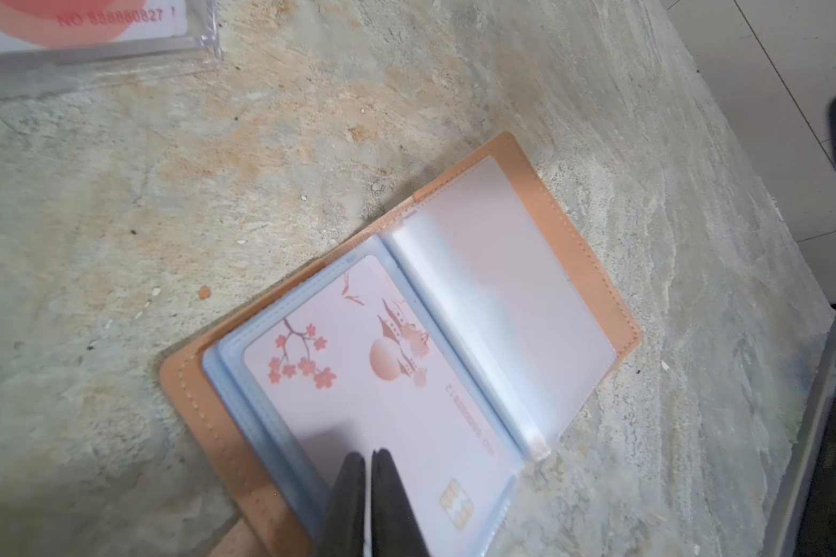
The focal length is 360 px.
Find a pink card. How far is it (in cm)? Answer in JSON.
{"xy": [361, 385], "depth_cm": 10.0}
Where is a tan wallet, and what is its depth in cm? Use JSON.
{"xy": [268, 527], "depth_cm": 8.6}
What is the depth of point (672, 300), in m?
0.223
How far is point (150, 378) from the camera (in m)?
0.089
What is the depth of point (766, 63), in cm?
42.7
